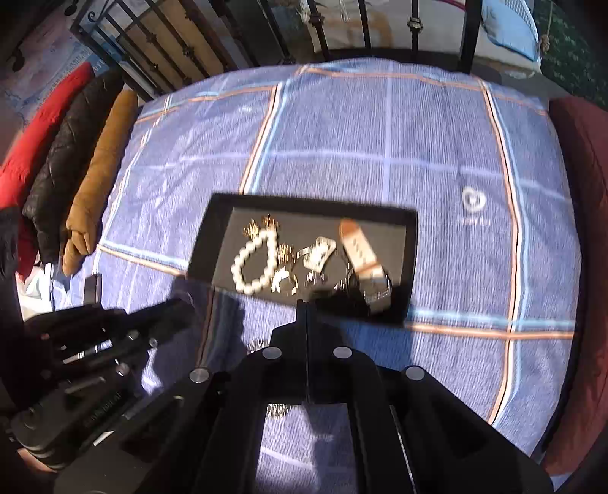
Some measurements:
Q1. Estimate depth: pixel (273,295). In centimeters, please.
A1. The camera is separated from pixel (273,295) by 22.3 cm.

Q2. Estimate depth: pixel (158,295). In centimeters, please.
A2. The camera is separated from pixel (158,295) by 25.5 cm.

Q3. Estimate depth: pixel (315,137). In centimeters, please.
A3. The camera is separated from pixel (315,137) by 26.4 cm.

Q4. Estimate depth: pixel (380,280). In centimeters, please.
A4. The camera is separated from pixel (380,280) by 14.8 cm.

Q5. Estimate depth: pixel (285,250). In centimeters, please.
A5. The camera is separated from pixel (285,250) by 22.9 cm.

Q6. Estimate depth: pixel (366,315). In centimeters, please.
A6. The camera is separated from pixel (366,315) by 19.4 cm.

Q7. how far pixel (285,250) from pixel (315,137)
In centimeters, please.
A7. The real-world distance between pixel (285,250) and pixel (315,137) is approximately 14.5 cm.

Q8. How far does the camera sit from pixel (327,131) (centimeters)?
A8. The distance from the camera to pixel (327,131) is 26.1 cm.

